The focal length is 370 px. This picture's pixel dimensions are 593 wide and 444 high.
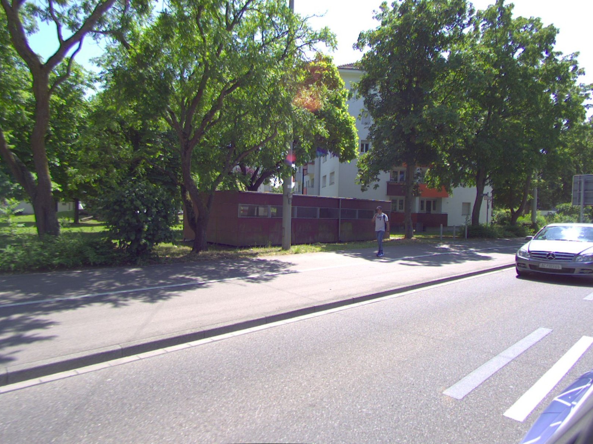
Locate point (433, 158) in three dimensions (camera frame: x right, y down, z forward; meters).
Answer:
(6.83, -3.08, 19.00)

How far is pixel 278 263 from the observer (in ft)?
32.8

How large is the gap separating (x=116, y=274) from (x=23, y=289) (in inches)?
69.9

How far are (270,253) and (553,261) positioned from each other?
7.51 meters

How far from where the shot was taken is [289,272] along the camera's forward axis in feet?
29.2

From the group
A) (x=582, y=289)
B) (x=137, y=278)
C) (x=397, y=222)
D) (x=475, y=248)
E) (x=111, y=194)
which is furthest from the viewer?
(x=397, y=222)

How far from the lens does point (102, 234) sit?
876cm

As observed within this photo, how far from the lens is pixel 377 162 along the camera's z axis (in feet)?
64.3

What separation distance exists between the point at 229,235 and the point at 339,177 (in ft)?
67.5

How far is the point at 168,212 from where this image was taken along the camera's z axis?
9.53m

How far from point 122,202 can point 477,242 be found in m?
18.1

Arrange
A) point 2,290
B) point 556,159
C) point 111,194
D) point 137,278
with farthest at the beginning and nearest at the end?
point 556,159
point 111,194
point 137,278
point 2,290

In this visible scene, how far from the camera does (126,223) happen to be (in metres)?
8.91

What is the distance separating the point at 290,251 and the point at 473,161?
19681 mm

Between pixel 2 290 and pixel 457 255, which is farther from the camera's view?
pixel 457 255

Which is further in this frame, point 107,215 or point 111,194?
point 111,194

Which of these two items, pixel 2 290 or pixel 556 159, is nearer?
pixel 2 290

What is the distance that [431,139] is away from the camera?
19587mm

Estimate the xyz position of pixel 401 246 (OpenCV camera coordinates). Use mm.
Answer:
(4498, 1004, 16287)

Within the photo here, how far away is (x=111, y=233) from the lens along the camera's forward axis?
28.6 ft

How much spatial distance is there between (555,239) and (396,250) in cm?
517

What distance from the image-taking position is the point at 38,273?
730cm

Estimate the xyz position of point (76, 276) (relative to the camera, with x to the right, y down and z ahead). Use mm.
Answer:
(-4458, 1060, 7157)
